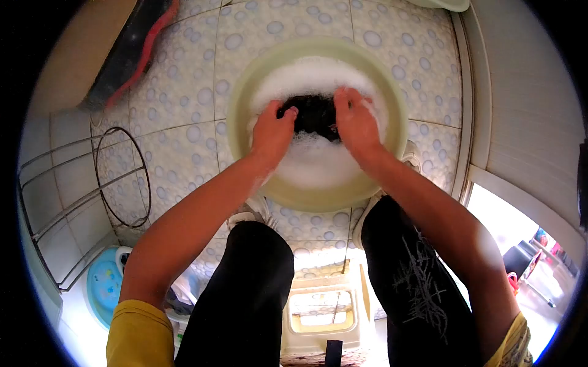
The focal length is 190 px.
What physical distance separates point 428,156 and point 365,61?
0.281 meters

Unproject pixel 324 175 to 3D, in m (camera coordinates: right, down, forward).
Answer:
(0.034, -0.022, 0.339)

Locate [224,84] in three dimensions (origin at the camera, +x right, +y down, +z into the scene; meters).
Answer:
(-0.173, -0.220, 0.333)

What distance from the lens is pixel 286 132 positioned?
255 mm

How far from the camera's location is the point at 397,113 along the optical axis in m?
0.269

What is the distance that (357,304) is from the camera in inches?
14.30

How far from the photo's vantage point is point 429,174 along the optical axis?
1.327ft

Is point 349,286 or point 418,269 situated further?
point 349,286

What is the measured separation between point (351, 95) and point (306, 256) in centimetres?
39.7

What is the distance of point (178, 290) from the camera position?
1.259 feet

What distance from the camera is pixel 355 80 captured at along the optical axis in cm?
28.2

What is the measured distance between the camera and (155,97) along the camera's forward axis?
0.319 metres

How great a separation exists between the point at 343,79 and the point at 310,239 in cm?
36.4

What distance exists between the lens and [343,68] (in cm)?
27.7

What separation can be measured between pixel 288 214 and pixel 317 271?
0.664 feet

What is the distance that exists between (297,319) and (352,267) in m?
0.327

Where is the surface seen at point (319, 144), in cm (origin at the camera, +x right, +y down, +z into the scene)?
(2.6, -7.8, 33.5)

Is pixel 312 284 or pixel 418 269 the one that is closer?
pixel 418 269

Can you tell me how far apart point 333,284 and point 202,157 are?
0.434 metres

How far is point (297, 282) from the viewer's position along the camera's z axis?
43.1 centimetres
